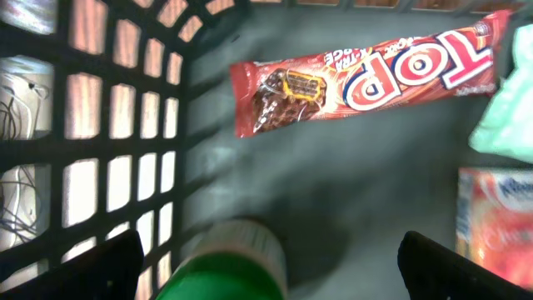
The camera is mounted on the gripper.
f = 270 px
1. If the photo is revealed on screen with a downward wipe, which of the small red packet at [339, 83] or the pale green packet at [502, 134] shows up first?
A. the pale green packet
B. the small red packet
B.
2. Measuring in pixels up from the bottom edge of the photo, is the pale green packet at [502, 134] at a lesser height than the small red packet at [339, 83]?
A. yes
B. no
A.
3. Someone directly in front of the camera, looking back at it, wants to face the pale green packet at [502, 134]. Should they turn left or right?
A. left
B. right
A.
